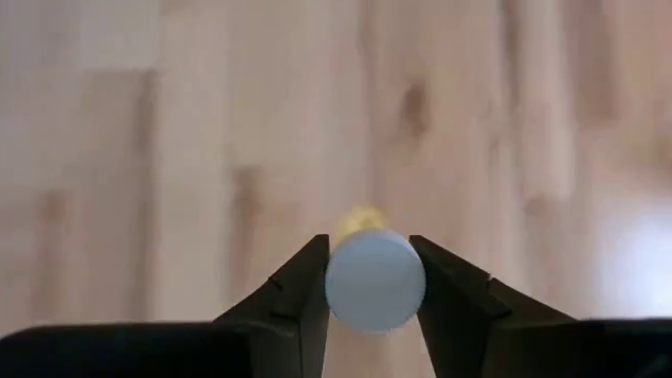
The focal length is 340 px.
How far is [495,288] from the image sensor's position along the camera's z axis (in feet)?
0.227

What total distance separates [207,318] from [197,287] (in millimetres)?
18

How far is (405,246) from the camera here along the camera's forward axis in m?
0.085

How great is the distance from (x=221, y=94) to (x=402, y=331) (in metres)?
0.178

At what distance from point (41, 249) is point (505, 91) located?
0.966 feet

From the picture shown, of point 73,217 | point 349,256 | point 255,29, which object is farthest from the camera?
point 255,29

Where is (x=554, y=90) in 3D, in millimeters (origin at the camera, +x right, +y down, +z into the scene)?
(153, -69, 235)

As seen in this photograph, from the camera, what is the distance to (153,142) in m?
0.198

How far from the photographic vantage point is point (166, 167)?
0.647ft

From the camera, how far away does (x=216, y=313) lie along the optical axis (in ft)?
0.630

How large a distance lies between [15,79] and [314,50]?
0.556 feet

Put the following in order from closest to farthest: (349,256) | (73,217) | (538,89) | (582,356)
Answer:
(582,356) → (349,256) → (73,217) → (538,89)

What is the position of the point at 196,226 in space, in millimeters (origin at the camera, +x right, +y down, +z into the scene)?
(-79, 21, 196)

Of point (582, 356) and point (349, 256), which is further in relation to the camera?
point (349, 256)

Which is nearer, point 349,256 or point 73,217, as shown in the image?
point 349,256

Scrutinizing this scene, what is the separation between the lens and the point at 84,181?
0.627 ft

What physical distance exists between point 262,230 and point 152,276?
0.212ft

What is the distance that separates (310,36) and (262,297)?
19.1 centimetres

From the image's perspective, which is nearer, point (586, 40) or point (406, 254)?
point (406, 254)

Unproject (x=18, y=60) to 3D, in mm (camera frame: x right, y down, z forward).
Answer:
(-178, -72, 194)

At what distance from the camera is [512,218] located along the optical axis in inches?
8.67

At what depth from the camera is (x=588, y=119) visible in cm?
23.6

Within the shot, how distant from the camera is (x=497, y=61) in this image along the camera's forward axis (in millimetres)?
233
